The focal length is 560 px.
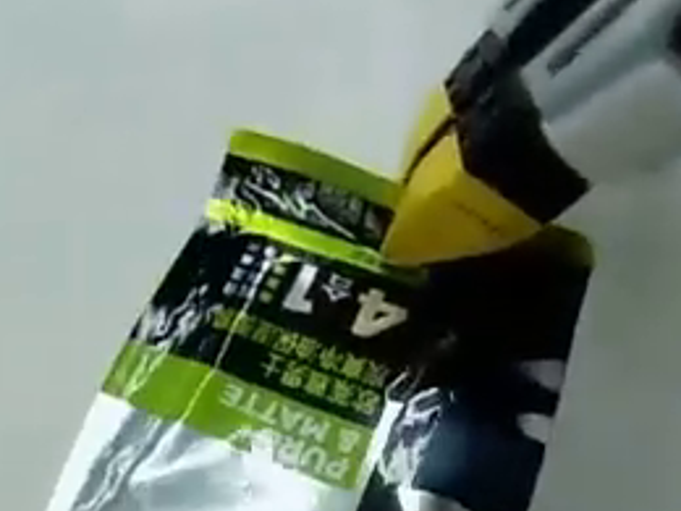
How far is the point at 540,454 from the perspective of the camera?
131 mm

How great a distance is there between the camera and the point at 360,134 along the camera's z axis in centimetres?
19.7

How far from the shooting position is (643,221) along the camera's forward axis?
6.97 inches

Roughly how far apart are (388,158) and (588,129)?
103mm

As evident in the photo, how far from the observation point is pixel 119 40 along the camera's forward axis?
0.811ft

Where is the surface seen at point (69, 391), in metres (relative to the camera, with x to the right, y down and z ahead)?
(-0.081, 0.037, 0.147)

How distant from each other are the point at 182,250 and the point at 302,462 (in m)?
0.079

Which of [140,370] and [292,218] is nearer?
[140,370]

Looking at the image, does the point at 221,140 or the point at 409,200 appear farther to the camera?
the point at 221,140

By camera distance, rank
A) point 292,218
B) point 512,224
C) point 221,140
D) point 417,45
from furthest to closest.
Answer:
1. point 417,45
2. point 221,140
3. point 292,218
4. point 512,224

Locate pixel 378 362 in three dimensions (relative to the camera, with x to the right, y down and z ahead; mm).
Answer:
(10, 29, 145)

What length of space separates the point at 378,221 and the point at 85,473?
0.370ft

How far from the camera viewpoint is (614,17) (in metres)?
0.084

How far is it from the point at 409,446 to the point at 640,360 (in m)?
0.078

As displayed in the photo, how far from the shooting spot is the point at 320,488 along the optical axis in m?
0.127

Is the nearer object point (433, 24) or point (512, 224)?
point (512, 224)

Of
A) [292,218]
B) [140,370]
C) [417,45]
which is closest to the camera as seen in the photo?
[140,370]

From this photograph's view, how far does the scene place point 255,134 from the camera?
183 mm

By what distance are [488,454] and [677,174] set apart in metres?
0.144

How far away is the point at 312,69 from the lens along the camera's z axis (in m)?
0.220

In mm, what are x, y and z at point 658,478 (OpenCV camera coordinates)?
(91, 57, 128)

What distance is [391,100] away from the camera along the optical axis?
20.8 centimetres

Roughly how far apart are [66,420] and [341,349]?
8.3 cm
